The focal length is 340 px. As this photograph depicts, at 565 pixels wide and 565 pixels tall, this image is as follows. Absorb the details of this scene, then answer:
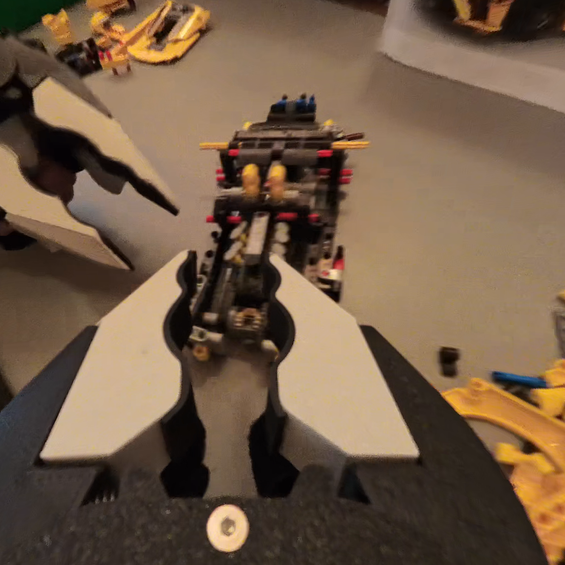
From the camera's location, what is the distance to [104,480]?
57 mm

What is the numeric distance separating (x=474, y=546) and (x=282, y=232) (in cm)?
17.3

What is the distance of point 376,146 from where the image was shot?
0.302 meters

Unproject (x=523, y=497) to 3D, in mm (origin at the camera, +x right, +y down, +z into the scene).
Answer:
(108, 99, 172)

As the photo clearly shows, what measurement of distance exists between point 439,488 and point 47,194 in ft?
0.642

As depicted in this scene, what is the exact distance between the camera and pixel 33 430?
2.36 inches

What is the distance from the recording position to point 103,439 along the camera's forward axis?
60mm

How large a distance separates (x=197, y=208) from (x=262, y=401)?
16.1 cm

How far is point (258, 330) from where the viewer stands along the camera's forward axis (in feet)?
0.637

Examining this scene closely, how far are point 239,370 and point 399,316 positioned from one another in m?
0.105

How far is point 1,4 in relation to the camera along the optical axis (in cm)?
40.4

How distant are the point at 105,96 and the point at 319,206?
0.927 feet

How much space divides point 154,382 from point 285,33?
0.444 meters

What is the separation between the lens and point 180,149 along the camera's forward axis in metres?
0.308

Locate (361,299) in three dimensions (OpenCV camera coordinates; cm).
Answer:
(4.9, 1.1, 23.2)

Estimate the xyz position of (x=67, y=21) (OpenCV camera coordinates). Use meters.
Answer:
(-0.257, -0.310, 0.382)

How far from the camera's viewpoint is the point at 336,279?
0.220 meters

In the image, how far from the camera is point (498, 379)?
0.674 feet
